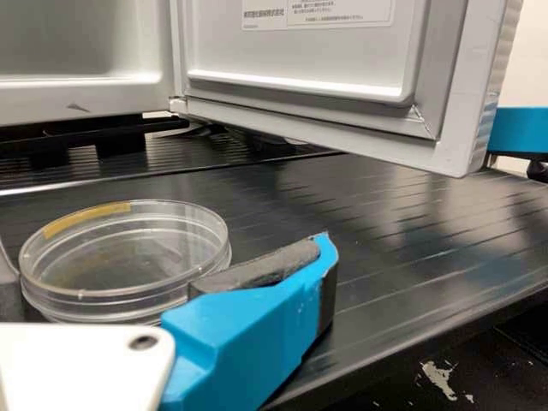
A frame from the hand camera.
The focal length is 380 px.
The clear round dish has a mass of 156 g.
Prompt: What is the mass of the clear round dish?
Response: 156 g

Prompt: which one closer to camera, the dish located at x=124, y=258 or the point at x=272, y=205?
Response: The dish located at x=124, y=258.

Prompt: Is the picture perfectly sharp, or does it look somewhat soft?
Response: The picture looks somewhat soft, with fine details such as the small label text hard to read.

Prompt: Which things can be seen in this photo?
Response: A clear round dish, a white appliance with an open door, a black ridged surface, and blue gripper parts with dark pads are in view.

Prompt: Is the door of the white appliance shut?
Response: No, the door is standing open.

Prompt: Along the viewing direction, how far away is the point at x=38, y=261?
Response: 17.8 cm.

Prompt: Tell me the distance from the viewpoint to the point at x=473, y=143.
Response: 22.4 cm.

